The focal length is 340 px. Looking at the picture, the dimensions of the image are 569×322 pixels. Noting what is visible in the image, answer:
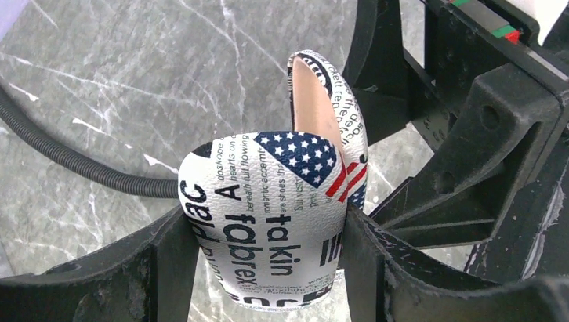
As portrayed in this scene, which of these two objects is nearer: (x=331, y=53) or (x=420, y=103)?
(x=420, y=103)

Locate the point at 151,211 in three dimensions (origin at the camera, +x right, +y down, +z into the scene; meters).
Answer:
(-0.171, 0.065, 0.435)

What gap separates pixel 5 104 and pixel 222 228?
19.28 inches

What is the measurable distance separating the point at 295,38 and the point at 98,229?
1.203 ft

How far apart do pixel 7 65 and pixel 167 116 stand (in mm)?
247

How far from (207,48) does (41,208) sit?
12.04 inches

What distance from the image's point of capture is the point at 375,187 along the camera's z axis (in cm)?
43.4

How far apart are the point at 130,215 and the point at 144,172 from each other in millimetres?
58

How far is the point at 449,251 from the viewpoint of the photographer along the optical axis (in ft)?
1.364

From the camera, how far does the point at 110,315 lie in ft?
0.225

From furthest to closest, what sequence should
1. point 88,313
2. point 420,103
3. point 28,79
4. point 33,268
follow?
point 28,79
point 33,268
point 420,103
point 88,313

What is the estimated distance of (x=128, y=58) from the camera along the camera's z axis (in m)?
0.477

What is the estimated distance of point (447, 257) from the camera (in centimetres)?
41.4

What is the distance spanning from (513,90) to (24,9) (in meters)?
0.630

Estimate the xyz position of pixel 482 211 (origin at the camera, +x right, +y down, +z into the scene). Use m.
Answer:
(0.091, 0.023, 0.154)

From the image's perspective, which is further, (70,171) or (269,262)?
(70,171)

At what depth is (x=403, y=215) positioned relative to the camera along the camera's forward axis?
0.487ft

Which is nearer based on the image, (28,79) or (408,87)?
(408,87)

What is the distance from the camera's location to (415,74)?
7.02 inches

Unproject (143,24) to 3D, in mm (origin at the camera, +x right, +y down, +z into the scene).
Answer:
(-203, -195, 487)

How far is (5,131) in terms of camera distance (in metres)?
0.460

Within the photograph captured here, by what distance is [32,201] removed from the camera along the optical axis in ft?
1.445

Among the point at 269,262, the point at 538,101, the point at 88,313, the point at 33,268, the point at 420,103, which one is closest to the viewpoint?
the point at 88,313
